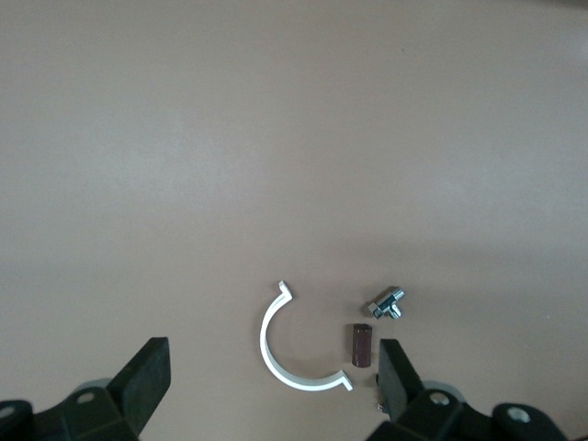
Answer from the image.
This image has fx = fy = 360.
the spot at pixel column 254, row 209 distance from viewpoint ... 0.551 m
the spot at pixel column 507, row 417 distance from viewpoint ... 0.097 m
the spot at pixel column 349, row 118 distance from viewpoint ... 0.545 m
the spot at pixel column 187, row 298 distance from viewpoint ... 0.558 m
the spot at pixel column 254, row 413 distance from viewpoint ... 0.573 m
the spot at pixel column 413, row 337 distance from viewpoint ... 0.571 m
